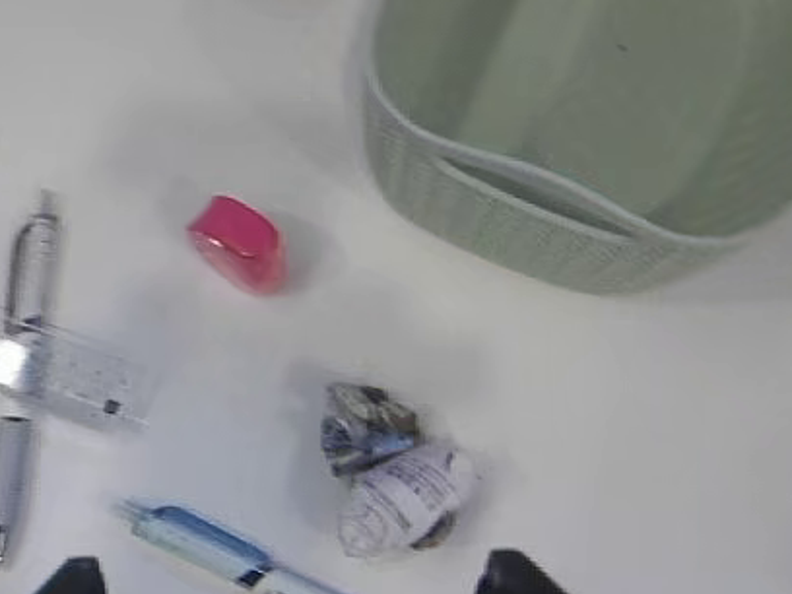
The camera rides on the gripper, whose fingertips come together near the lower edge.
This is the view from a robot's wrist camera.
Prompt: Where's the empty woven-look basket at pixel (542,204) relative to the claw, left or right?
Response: Right.

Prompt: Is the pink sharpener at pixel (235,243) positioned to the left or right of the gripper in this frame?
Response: Left.

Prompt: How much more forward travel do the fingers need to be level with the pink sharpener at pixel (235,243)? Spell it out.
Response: Twenty-four centimetres.

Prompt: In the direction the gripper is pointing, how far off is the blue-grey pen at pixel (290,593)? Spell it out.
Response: Eighteen centimetres.

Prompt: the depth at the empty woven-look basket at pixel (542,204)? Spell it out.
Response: Thirty-one centimetres.

